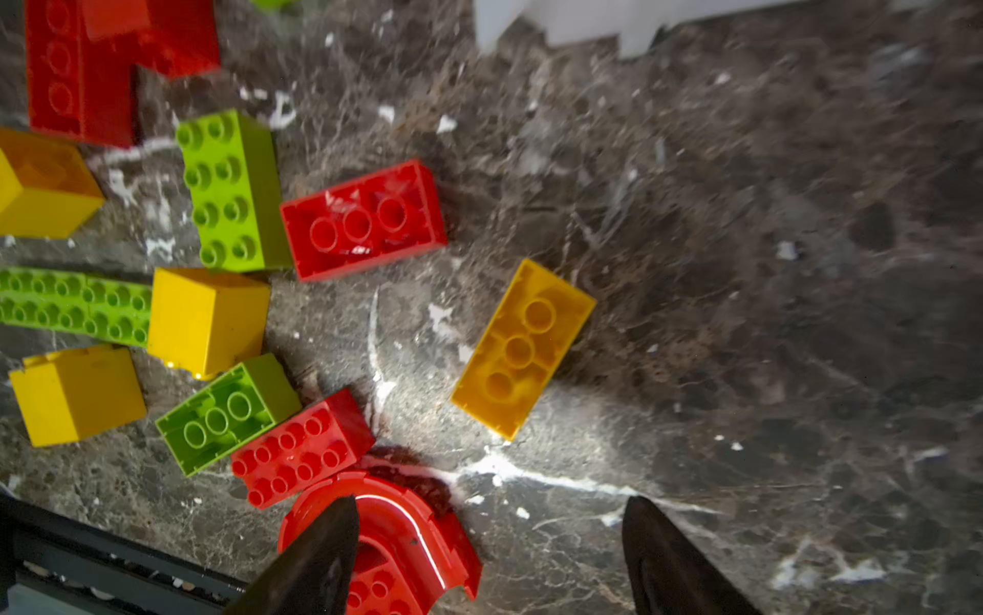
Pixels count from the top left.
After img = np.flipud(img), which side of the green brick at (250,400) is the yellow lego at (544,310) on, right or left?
right
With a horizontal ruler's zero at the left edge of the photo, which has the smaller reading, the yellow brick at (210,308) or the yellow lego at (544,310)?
the yellow brick
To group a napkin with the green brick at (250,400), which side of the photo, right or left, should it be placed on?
left
